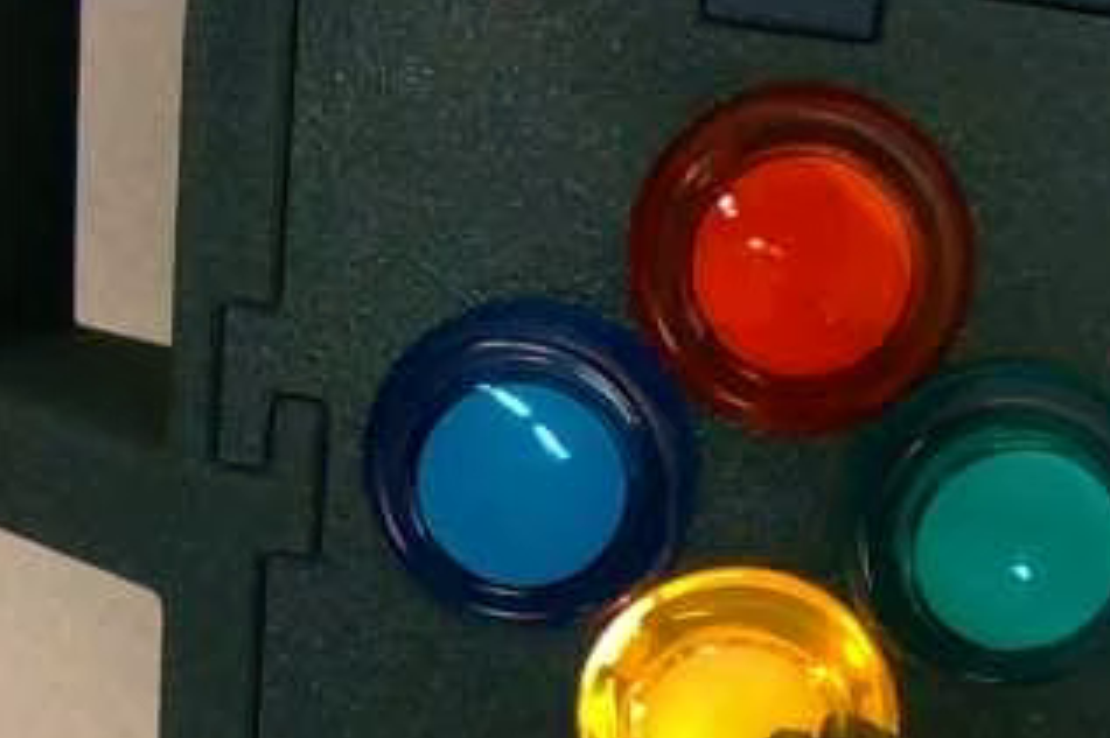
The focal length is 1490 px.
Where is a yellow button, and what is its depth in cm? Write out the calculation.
Location: (723, 683)
Edge pixels: (580, 736), (866, 623)
Size in pixels = √((866 − 580)² + (736 − 623)²) = 308 px
Physical size ≈ 3.1 cm
Distance = focal length × physical size ÷ size in pixels = 1490 × 3.1 ÷ 308 = 15.0 cm
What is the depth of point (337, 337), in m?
0.14
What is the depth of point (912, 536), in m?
0.14
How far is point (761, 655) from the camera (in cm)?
14.5
